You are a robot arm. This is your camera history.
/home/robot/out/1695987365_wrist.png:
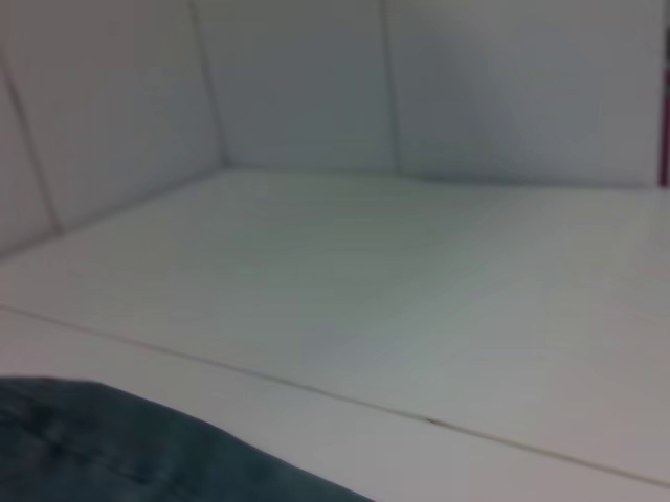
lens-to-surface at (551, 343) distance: 53.2 centimetres
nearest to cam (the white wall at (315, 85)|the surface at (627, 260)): the surface at (627, 260)
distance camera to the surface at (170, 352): 59.3 centimetres
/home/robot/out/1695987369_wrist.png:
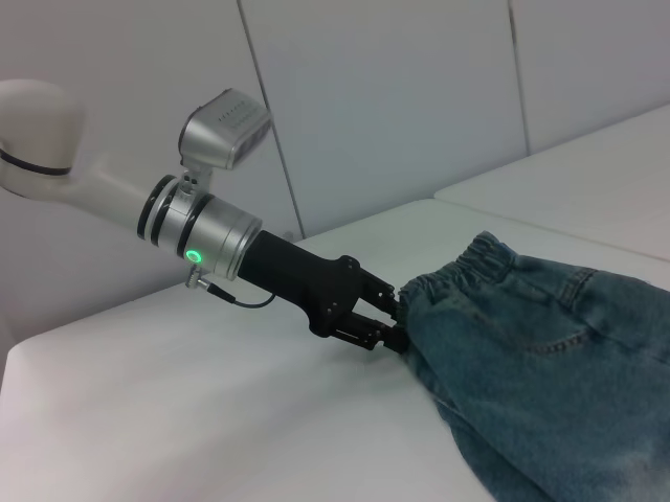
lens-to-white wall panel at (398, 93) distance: 87.9 centimetres
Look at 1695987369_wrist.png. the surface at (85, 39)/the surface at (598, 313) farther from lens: the surface at (85, 39)
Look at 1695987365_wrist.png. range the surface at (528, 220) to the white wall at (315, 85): 45.2 centimetres
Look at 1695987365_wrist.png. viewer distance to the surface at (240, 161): 122.7 centimetres
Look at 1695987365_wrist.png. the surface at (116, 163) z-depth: 103.4 centimetres
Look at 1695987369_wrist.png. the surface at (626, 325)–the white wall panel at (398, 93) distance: 52.2 centimetres
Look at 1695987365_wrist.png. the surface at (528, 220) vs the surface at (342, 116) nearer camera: the surface at (528, 220)
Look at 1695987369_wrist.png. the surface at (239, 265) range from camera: 47.2 centimetres
